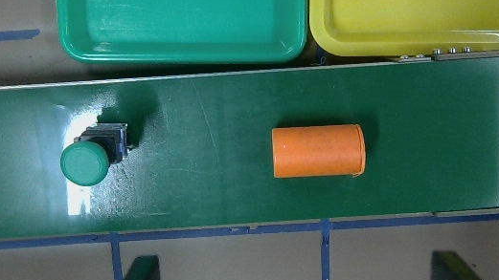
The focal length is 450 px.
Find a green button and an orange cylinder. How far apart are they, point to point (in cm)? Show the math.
Green button: pixel (83, 161), depth ≈ 36.2 cm
Orange cylinder: pixel (325, 150), depth ≈ 39.9 cm
Offset across the image ≈ 20.1 cm
Depth offset = 39.9 - 36.2 = 3.7 cm
Straight-line distance = sqrt(offset across the image^2 + depth offset^2) = sqrt(20.1^2 + 3.7^2) = 20.4 cm
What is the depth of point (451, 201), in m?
0.43
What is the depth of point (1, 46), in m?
0.48
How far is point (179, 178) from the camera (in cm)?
43.2
